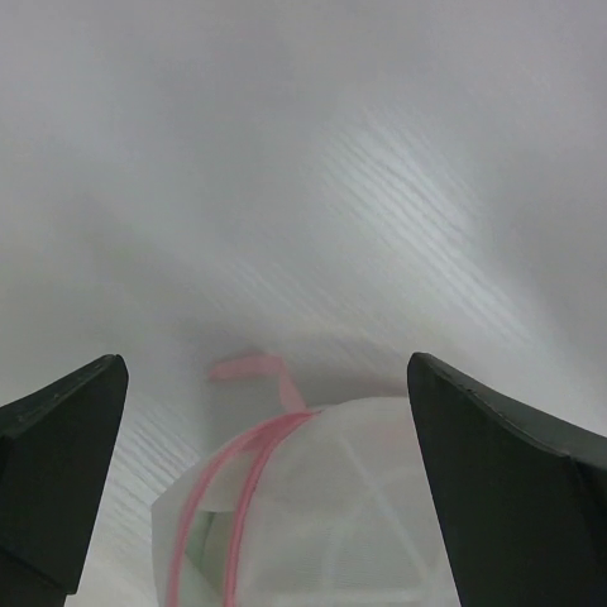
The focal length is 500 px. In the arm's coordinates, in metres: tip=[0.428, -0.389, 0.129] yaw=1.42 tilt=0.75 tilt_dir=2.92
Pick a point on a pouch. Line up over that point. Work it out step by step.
Pouch: pixel (338, 506)
Spot straight below the gripper: (255, 318)
Error right in the image ≈ 0.030 m
Error up in the image ≈ -0.065 m
Image right, in the arm's axes = (cos(yaw), sin(yaw)) = (cos(1.42), sin(1.42)) = (0.150, 0.989)
Image up, in the arm's axes = (-sin(yaw), cos(yaw)) = (-0.989, 0.150)
Move = error right × image right + error up × image up = 0.030 × (0.150, 0.989) + (-0.065) × (-0.989, 0.150) = (0.069, 0.020) m
Goal = tip + move = (0.428, -0.389) + (0.069, 0.020) = (0.497, -0.369) m
Distance to move = √(0.069² + 0.020²) = 0.072 m
Already lined up (within 0.02 m)? 0.072 ≥ 0.02, so no
